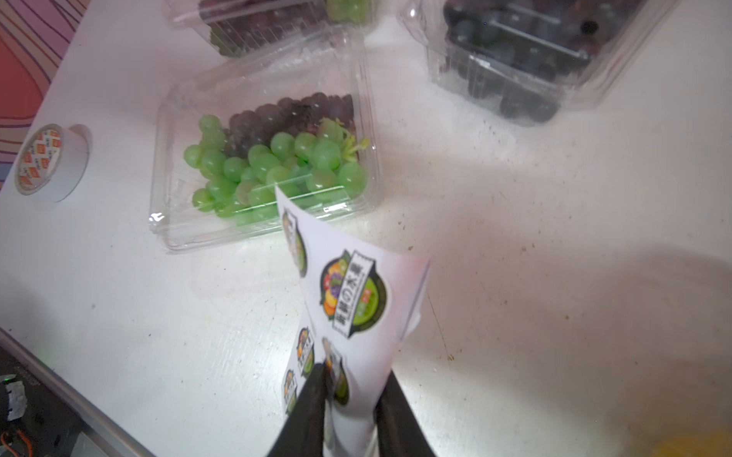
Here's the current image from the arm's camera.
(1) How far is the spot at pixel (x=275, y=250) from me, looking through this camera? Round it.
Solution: 23 centimetres
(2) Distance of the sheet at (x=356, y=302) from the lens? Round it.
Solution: 8 centimetres
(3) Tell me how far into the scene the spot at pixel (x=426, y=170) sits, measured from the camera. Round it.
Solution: 22 centimetres
